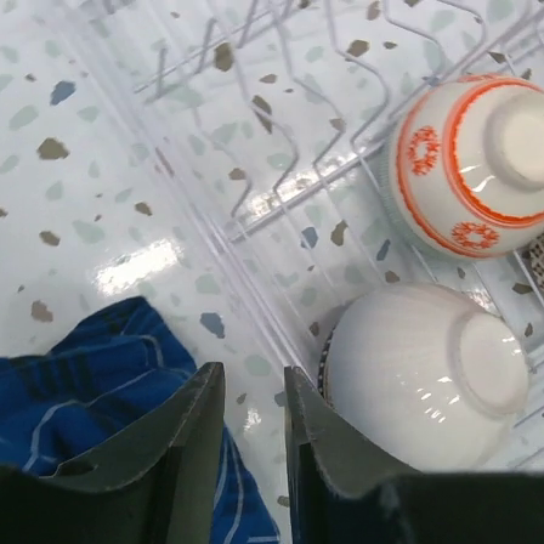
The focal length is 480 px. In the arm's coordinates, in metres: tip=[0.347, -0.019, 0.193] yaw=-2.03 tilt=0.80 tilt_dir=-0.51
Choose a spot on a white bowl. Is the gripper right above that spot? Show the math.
White bowl: at (426, 370)
Where the gripper would land: (251, 319)
Gap right in the picture ≈ 0.085 m
Gap up in the picture ≈ -0.017 m
Picture right, in the arm's axes = (cos(yaw), sin(yaw)) = (cos(-2.03), sin(-2.03)) = (-0.443, -0.896)
Picture up, in the arm's axes = (-sin(yaw), cos(yaw)) = (0.896, -0.443)
Move = gap right × picture right + gap up × picture up = 0.085 × (-0.443, -0.896) + (-0.017) × (0.896, -0.443) = (-0.053, -0.069) m
New position = tip + move = (0.347, -0.019) + (-0.053, -0.069) = (0.294, -0.088) m
Length of the move = √((-0.053)² + (-0.069)²) = 0.087 m
Lined up (within 0.02 m)? 0.087 ≥ 0.02, so no
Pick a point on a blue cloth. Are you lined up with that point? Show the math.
Blue cloth: at (30, 413)
Where the gripper would land: (251, 319)
Gap right in the picture ≈ -0.103 m
Gap up in the picture ≈ -0.034 m
Picture right, in the arm's axes = (cos(yaw), sin(yaw)) = (cos(-2.03), sin(-2.03)) = (-0.443, -0.896)
Picture up, in the arm's axes = (-sin(yaw), cos(yaw)) = (0.896, -0.443)
Move = gap right × picture right + gap up × picture up = -0.103 × (-0.443, -0.896) + (-0.034) × (0.896, -0.443) = (0.015, 0.107) m
New position = tip + move = (0.347, -0.019) + (0.015, 0.107) = (0.362, 0.088) m
Length of the move = √(0.015² + 0.107²) = 0.108 m
Lined up (within 0.02 m)? 0.108 ≥ 0.02, so no
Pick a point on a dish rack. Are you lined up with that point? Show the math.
Dish rack: at (251, 112)
Where the gripper would land: (251, 319)
Gap right in the picture ≈ 0.001 m
Gap up in the picture ≈ 0.141 m
Picture right, in the arm's axes = (cos(yaw), sin(yaw)) = (cos(-2.03), sin(-2.03)) = (-0.443, -0.896)
Picture up, in the arm's axes = (-sin(yaw), cos(yaw)) = (0.896, -0.443)
Move = gap right × picture right + gap up × picture up = 0.001 × (-0.443, -0.896) + 0.141 × (0.896, -0.443) = (0.126, -0.063) m
New position = tip + move = (0.347, -0.019) + (0.126, -0.063) = (0.473, -0.082) m
Length of the move = √(0.126² + (-0.063)²) = 0.141 m
Lined up (within 0.02 m)? 0.141 ≥ 0.02, so no
